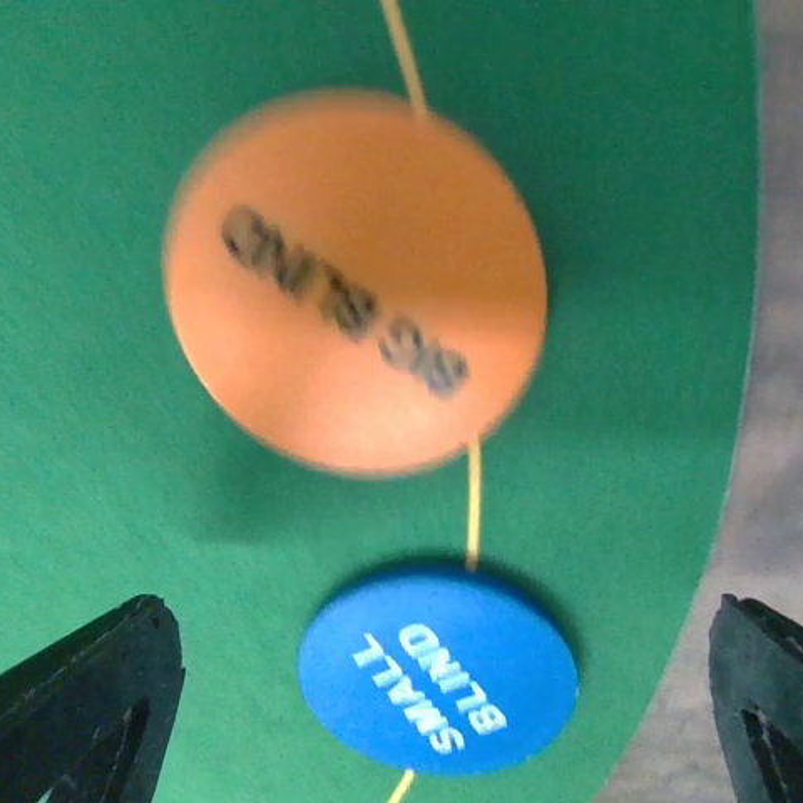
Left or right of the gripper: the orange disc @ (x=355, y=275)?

left

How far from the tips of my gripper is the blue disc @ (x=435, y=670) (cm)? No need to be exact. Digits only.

2

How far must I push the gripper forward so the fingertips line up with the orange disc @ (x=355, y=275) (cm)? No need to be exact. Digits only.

1

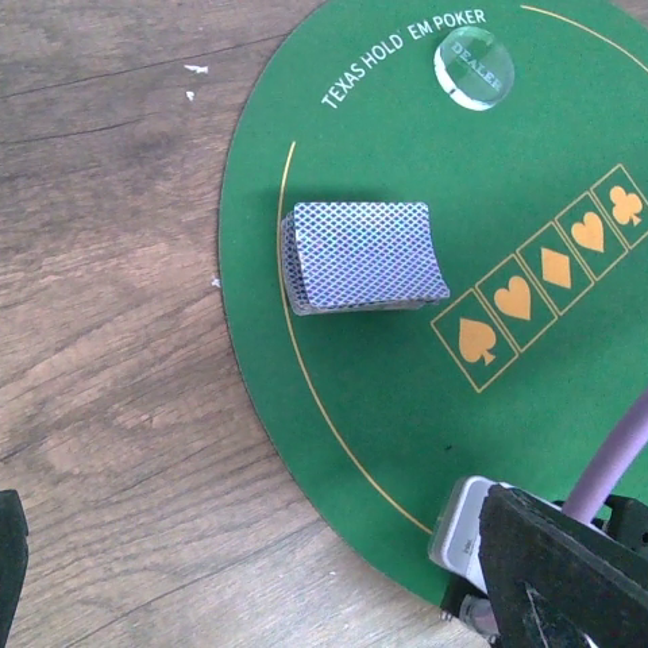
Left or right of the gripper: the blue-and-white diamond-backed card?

right

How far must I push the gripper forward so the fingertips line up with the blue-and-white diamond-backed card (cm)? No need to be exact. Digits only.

22

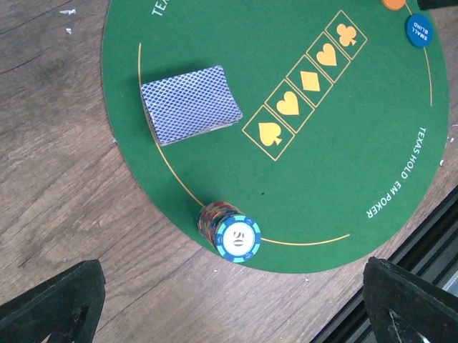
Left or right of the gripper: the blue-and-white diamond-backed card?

left

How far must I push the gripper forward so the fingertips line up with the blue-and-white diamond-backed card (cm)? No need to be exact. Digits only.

21

